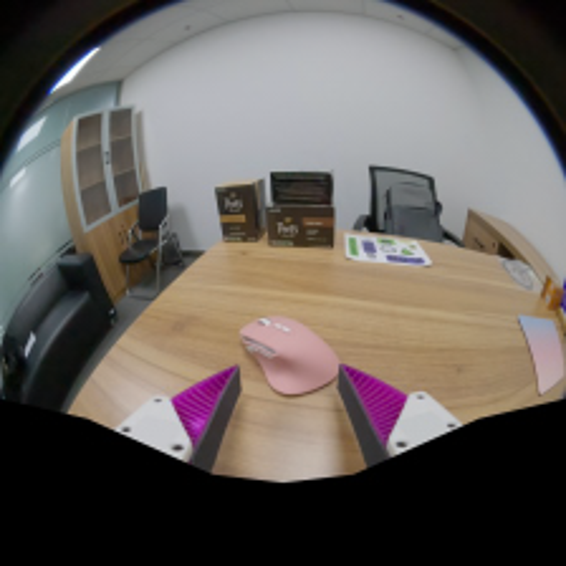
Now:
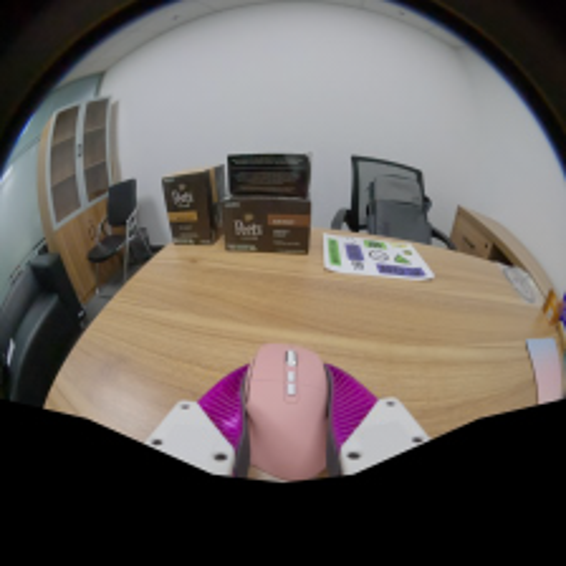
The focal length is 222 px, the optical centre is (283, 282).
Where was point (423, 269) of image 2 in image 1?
[423, 258]
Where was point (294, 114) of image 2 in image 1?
[315, 127]
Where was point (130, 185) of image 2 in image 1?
[160, 193]
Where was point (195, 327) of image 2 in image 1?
[253, 294]
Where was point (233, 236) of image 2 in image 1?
[275, 234]
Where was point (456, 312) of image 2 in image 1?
[448, 288]
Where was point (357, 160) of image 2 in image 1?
[374, 170]
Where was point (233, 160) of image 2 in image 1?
[275, 176]
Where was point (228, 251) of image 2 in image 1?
[271, 246]
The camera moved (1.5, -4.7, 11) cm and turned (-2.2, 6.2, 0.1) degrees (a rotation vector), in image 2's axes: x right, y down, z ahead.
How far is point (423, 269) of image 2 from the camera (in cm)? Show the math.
Match in image 1: (423, 258)
Lens distortion: too large to triangulate
Depth ≈ 34.4 cm
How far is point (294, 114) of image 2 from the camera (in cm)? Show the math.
Match in image 1: (315, 127)
Lens distortion: too large to triangulate
Depth ≈ 117.0 cm
